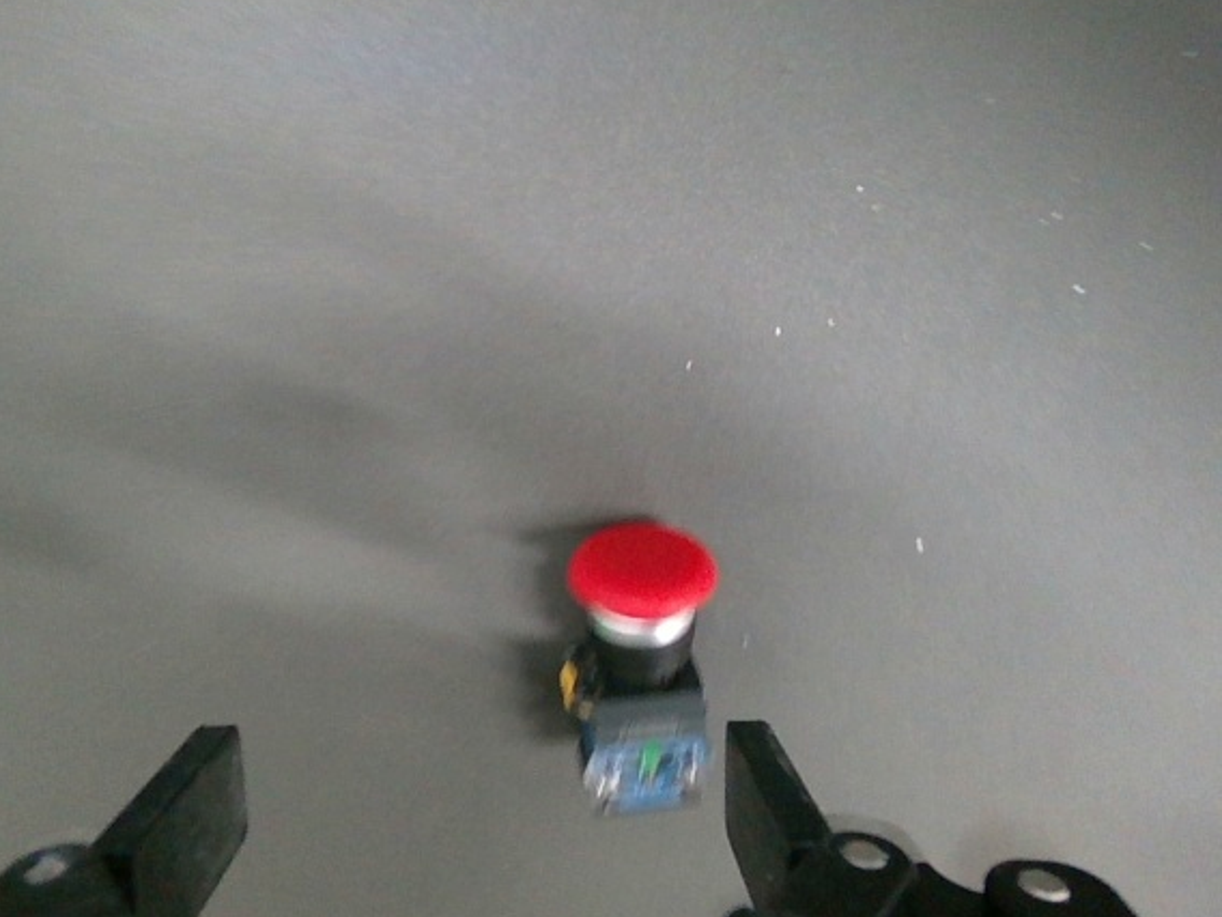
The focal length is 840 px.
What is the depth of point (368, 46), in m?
0.187
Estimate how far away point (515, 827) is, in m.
0.279
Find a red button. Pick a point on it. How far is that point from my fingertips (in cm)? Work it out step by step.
Where the fingertips would meet: pixel (487, 778), depth: about 16.4 cm
Red button: pixel (642, 571), depth: about 21.6 cm
Forward = object depth - fingertip depth = 21.6 - 16.4 = 5.2 cm
Right of the fingertips: about 3.7 cm
Down from the fingertips: about -3.4 cm
Straight-line distance = sqrt(forward^2 + right^2 + down^2) = sqrt(5.2^2 + 3.7^2 + (-3.4)^2) = 7.2 cm
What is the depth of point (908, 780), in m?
0.290
